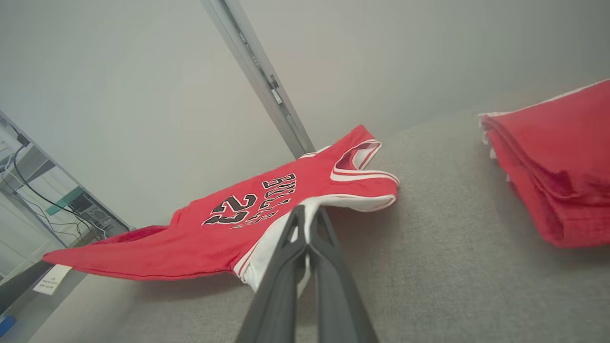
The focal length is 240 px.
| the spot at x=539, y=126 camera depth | 158mm |
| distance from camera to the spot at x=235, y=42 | 567mm |
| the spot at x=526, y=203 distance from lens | 133mm |
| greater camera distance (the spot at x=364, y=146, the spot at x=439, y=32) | The spot at x=439, y=32 |
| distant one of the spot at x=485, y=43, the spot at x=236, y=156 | The spot at x=236, y=156 |
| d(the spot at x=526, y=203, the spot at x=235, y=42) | 640mm |
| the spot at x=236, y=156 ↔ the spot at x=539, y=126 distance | 728mm |
